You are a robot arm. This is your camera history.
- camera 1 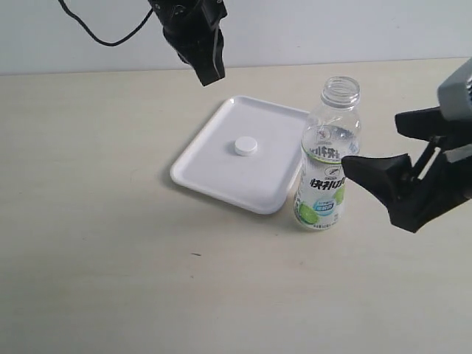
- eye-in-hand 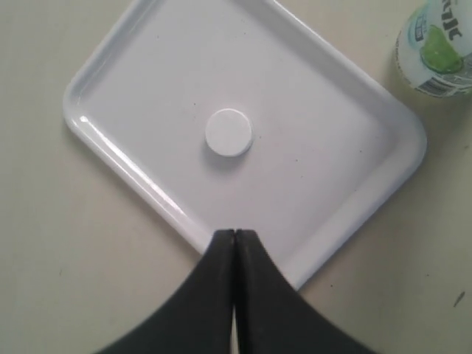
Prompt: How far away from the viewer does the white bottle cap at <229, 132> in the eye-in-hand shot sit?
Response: approximately 29.8 centimeters

